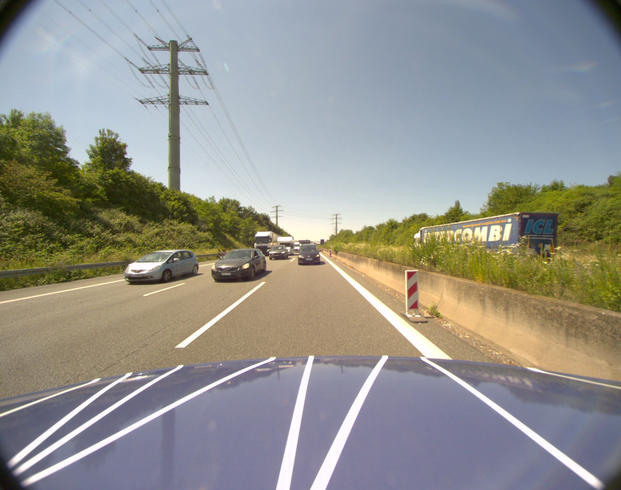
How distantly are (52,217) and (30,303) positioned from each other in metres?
16.1

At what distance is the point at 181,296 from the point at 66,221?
17.2 meters

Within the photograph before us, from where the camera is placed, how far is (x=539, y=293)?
3.21 metres

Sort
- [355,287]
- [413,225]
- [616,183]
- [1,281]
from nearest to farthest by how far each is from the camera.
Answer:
[355,287]
[1,281]
[616,183]
[413,225]

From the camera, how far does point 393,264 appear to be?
791 centimetres

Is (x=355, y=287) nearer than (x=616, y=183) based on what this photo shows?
Yes

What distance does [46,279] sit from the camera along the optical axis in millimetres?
10375

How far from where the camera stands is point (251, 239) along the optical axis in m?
59.8

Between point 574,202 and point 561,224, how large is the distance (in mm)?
15151

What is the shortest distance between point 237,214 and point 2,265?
47359 mm

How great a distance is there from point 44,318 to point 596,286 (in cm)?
1062

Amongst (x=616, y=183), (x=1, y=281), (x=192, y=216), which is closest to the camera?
(x=1, y=281)

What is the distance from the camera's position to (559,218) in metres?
13.1

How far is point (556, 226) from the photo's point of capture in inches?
511

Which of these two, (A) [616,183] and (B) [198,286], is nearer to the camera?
(B) [198,286]

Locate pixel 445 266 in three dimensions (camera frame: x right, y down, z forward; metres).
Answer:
(3.45, 0.50, 5.63)

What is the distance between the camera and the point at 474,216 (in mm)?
39121

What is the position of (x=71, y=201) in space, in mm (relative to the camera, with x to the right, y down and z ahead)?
(-18438, -3543, 16763)

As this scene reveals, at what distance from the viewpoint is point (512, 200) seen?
3220 cm

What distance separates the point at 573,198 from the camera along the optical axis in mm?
23351

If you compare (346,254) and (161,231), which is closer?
(346,254)

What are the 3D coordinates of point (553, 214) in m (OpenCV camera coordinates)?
(14.56, -2.02, 13.16)

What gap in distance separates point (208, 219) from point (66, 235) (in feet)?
78.8
